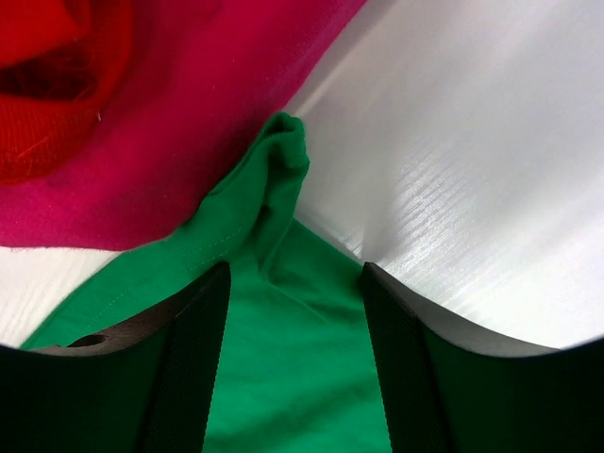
Point [489, 300] appears at a camera distance of 155 mm.
Judging by eye, point [292, 26] is 83 mm from the camera.
Point [133, 13] sits 74 mm from the camera.
Checking point [236, 419] against point [485, 159], the one with less depth is point [485, 159].
